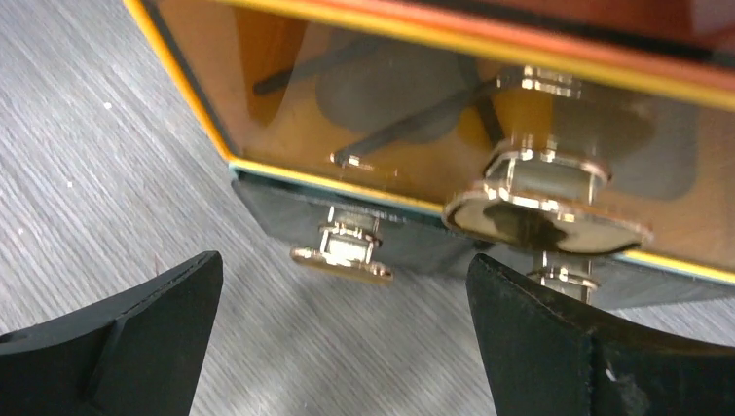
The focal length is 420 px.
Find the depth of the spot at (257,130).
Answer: approx. 10.2cm
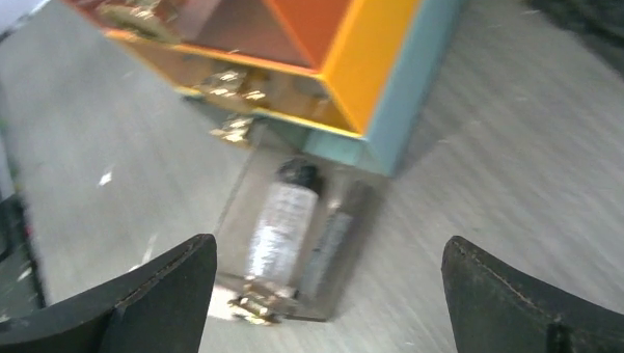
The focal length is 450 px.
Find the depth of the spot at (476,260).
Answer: approx. 11.3cm
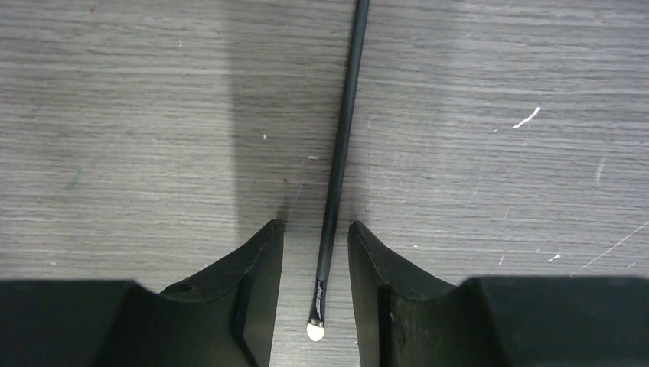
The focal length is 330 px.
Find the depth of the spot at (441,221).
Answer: approx. 15.1cm
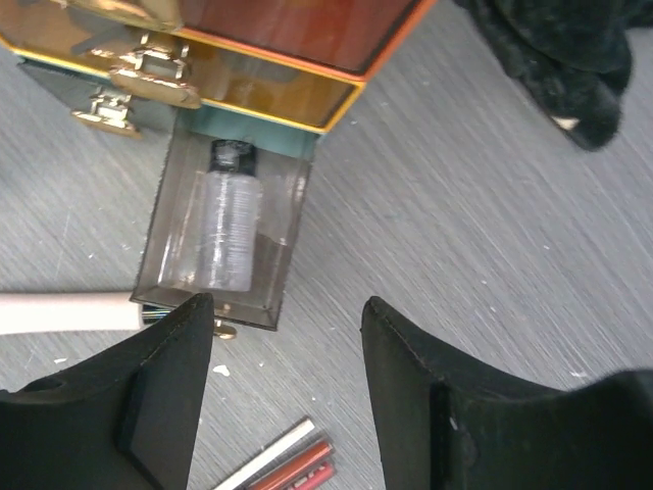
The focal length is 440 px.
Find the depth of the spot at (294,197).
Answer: approx. 30.1cm
